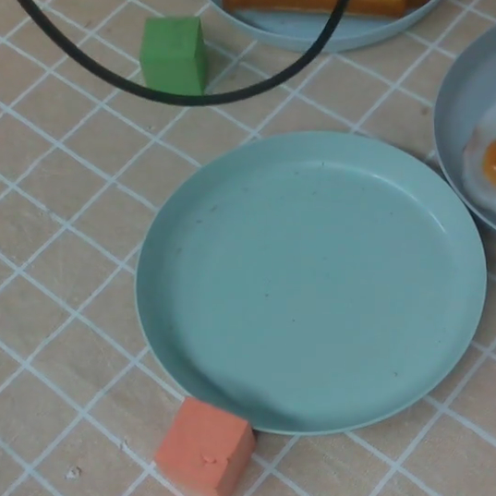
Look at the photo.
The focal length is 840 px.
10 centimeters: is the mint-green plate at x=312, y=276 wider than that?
yes
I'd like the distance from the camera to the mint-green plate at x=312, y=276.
0.467 meters
